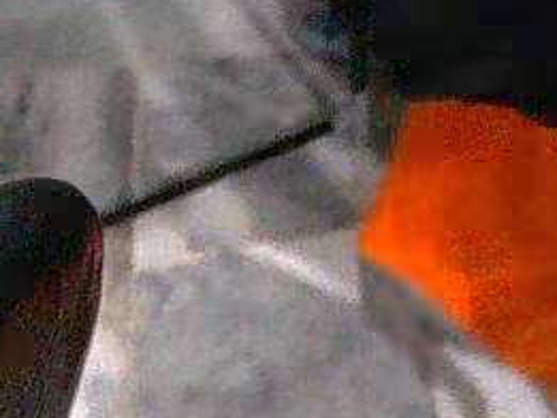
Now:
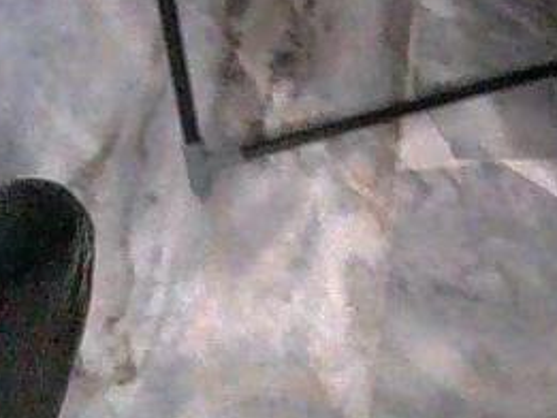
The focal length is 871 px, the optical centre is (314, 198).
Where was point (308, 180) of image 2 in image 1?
hidden
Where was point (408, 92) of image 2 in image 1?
[138, 190]
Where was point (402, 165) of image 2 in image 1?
[138, 269]
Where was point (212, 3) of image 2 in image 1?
out of view
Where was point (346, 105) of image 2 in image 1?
hidden
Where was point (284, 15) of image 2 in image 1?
out of view
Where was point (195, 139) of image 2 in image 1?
out of view
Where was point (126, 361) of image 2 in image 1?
out of view
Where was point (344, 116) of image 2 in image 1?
hidden
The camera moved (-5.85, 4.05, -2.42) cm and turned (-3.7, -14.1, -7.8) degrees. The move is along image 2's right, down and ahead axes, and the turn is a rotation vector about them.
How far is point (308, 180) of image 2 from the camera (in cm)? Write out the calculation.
Same point in image 1: hidden, so can't triangulate
Depth by eye ≈ 92.5 cm
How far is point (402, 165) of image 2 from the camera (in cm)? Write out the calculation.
Same point in image 1: (138, 269)
Lens distortion: small
With the camera's turn undone = (138, 269) rotated by (3.7, 14.1, 7.8) degrees = (350, 202)
Parallax in x = 350 - 402 = -52 px
Pixels from centre = 350 - 314 = 36 px
Depth = (focal length × move right - pixels from centre × move ahead) / parallax = (871 × (-5.85) - 36 × (-2.42)) / (-52) = (-5095.35 - (-87.12)) / (-52) = -5008.23 / (-52) = 96.3 cm
